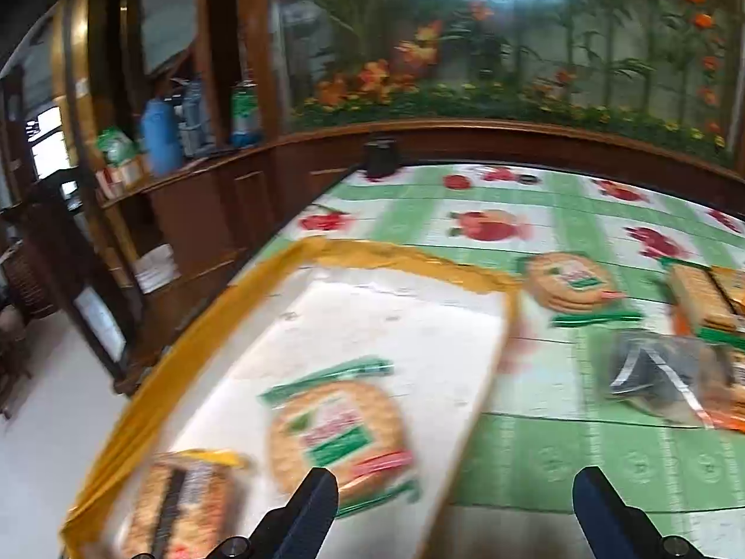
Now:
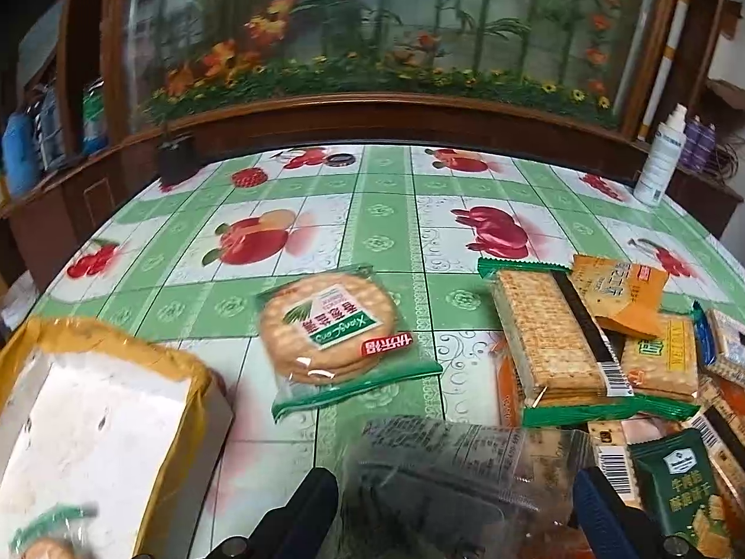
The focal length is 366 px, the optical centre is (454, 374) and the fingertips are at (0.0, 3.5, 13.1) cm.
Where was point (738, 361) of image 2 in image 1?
out of view
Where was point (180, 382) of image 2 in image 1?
[485, 294]
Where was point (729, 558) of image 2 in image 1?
out of view
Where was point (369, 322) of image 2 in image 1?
[600, 282]
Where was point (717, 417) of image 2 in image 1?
out of view
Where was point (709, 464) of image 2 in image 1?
out of view
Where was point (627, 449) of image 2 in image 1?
out of view
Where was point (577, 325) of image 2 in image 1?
[721, 296]
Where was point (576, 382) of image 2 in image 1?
[723, 320]
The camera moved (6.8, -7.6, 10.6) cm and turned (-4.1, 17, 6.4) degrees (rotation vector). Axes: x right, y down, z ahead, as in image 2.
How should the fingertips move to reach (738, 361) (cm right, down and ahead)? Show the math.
Match in image 1: out of view, so can't triangulate
Depth by eye ≈ 18.4 cm
Right of the camera ≈ 18.5 cm
Down from the camera ≈ -0.8 cm
Offset = (right, down, depth) - fingertips = (18.5, -0.8, 18.4) - (0.0, 3.5, 13.1) = (18.5, -4.3, 5.3) cm
Between the fingers? no
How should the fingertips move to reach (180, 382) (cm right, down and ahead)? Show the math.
Match in image 1: (485, 294)
Lens distortion: too large to triangulate
Depth by eye ≈ 13.1 cm
Right of the camera ≈ -12.4 cm
Down from the camera ≈ 0.4 cm
Offset = (right, down, depth) - fingertips = (-12.4, 0.4, 13.1) - (0.0, 3.5, 13.1) = (-12.4, -3.1, 0.0) cm
Between the fingers? no
